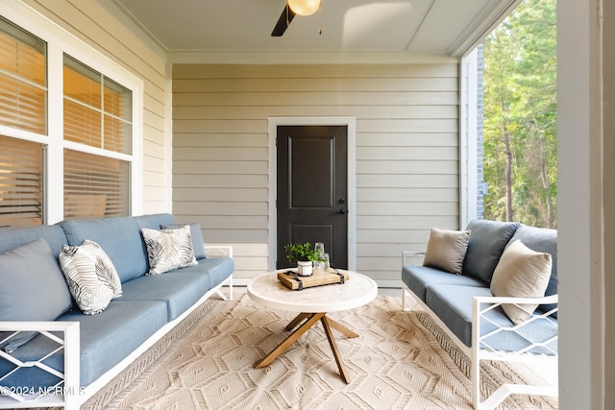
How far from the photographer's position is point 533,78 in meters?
3.21

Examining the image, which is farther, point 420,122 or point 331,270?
point 420,122

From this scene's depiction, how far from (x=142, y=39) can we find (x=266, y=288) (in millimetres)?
3067

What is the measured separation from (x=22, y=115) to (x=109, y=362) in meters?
1.76

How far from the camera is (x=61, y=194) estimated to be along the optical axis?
88.4 inches

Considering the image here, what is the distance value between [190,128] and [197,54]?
0.91 m

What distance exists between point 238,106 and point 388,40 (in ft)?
6.32

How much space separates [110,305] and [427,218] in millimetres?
3291

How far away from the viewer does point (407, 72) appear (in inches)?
144

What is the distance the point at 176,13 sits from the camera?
2945 mm

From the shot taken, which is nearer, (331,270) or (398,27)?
(331,270)

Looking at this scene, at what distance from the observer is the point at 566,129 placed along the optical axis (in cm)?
53

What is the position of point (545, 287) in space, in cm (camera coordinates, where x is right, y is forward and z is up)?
(130, 163, -45)

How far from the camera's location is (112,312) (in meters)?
1.63

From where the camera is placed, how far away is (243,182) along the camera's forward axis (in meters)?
3.72

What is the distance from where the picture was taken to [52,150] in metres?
2.17

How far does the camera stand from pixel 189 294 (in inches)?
83.8

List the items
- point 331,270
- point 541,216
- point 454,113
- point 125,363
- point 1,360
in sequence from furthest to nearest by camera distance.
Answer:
point 454,113, point 541,216, point 331,270, point 125,363, point 1,360

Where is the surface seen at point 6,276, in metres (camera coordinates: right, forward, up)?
(-1.31, 1.29, -0.31)

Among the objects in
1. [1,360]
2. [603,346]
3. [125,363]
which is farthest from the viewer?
[125,363]

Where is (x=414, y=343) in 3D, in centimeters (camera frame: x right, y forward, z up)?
(80, 223, -103)

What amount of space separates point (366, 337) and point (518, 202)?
2326mm
